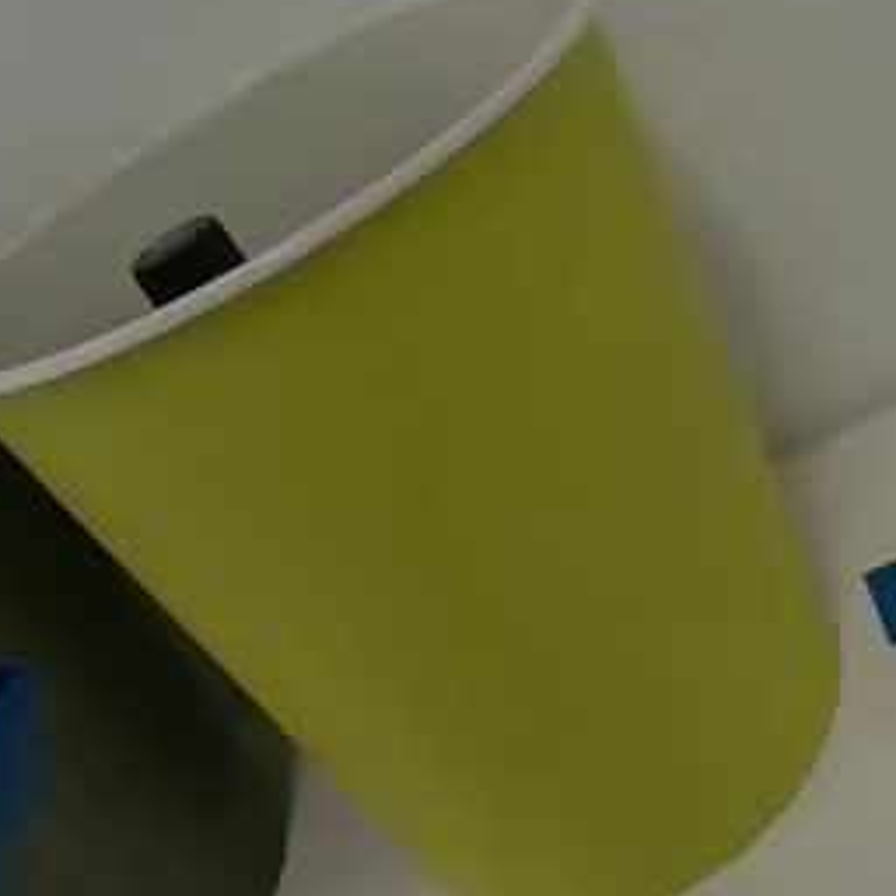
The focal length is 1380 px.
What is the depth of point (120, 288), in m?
0.42
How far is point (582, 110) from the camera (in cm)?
32.3
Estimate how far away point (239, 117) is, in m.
0.46
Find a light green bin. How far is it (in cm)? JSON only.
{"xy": [453, 565], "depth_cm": 32.9}
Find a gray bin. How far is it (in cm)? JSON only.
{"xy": [99, 841], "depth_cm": 40.4}
